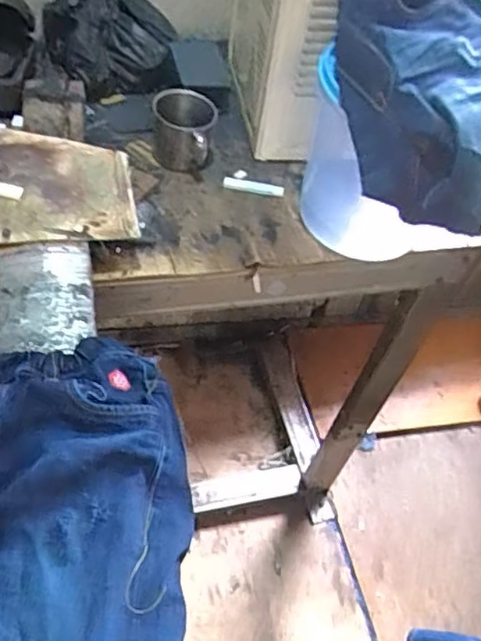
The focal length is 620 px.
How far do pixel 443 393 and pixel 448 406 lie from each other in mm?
40

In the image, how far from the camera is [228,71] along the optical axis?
38.60 inches

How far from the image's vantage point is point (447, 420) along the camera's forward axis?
5.705 feet

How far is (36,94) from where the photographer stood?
884 millimetres

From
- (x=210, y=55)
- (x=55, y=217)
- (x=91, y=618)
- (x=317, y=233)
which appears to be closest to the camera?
(x=91, y=618)

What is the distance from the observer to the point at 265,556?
1414mm

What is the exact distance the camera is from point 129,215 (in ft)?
2.428

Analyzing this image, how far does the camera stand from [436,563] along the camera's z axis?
1495mm

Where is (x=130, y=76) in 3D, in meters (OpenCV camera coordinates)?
(-0.164, -0.356, 0.957)

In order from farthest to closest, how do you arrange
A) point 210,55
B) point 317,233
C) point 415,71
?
point 210,55 > point 317,233 > point 415,71

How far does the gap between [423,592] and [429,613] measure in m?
0.049

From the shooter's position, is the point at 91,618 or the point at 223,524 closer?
the point at 91,618

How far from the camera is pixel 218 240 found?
2.669ft

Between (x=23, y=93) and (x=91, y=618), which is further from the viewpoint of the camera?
(x=23, y=93)

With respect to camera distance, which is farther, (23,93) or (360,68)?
(23,93)

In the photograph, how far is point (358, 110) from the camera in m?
0.652

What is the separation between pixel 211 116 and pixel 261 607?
40.83 inches

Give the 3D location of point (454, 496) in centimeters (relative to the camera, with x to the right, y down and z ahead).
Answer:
(56.7, 46.8, 160.7)

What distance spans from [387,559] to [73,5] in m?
1.314

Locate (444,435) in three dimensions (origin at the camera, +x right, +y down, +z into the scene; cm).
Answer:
(56.8, 32.2, 171.0)

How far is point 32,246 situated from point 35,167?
0.405 ft

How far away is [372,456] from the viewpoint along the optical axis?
1.614 meters

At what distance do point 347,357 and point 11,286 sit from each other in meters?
1.257
